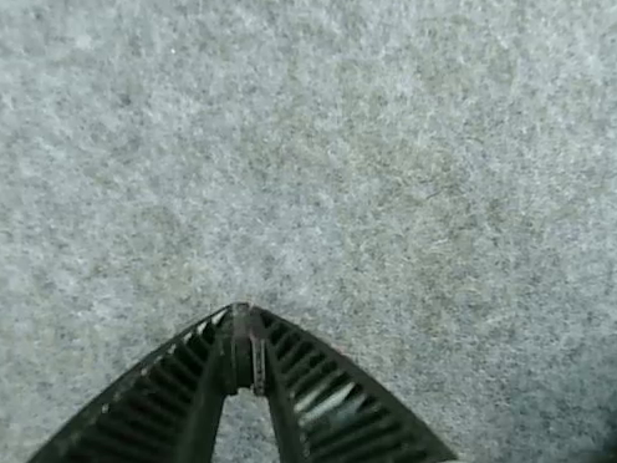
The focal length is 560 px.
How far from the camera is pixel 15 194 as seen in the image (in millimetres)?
146

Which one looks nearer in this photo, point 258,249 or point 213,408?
point 213,408

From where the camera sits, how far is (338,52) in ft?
0.500

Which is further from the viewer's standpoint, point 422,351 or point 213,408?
point 422,351

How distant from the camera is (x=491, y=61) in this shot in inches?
6.19

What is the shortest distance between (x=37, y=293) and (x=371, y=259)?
0.091m

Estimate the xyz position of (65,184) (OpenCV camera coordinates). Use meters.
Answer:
(-0.064, -0.012, 0.147)

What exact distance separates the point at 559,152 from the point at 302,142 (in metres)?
0.072

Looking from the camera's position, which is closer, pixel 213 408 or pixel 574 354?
pixel 213 408

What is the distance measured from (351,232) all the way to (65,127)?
81mm

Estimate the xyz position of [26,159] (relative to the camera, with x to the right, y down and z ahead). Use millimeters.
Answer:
(-74, -19, 146)

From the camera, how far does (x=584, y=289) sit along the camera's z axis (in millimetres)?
165

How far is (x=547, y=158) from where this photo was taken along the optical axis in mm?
161

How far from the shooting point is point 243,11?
5.86 inches

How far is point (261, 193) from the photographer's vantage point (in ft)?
0.502

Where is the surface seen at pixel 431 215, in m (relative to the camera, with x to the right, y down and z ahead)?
(0.034, -0.004, 0.159)

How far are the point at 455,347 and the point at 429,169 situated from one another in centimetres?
5.1

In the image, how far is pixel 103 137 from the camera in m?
0.147

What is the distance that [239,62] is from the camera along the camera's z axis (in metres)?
0.150

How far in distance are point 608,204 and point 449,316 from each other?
0.182 feet

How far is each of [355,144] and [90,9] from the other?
7.8 centimetres
